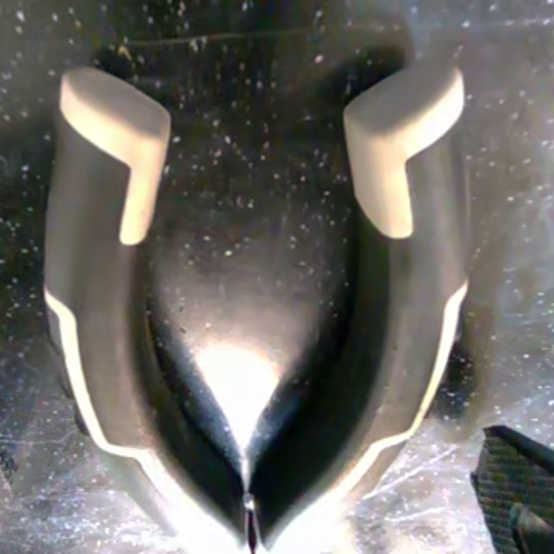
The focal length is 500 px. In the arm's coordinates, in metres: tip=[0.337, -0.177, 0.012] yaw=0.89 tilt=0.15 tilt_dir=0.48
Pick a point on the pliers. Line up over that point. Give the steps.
Pliers: pixel (83, 322)
Spot straight below the gripper: (224, 462)
Error right in the picture: about -0.018 m
Error up in the picture: about 0.043 m
Picture right, in the arm's axes = (cos(yaw), sin(yaw)) = (cos(0.89), sin(0.89)) = (0.629, 0.777)
Picture up, in the arm's axes = (-sin(yaw), cos(yaw)) = (-0.777, 0.629)
Move = error right * picture right + error up * picture up = -0.018 * (0.629, 0.777) + 0.043 * (-0.777, 0.629) = (-0.045, 0.013) m
New position = tip + move = (0.337, -0.177) + (-0.045, 0.013) = (0.292, -0.164) m
Length of the move = sqrt((-0.045)^2 + 0.013^2) = 0.047 m
Lined up before moving (within 0.02 m)? 0.047 >= 0.02, so no
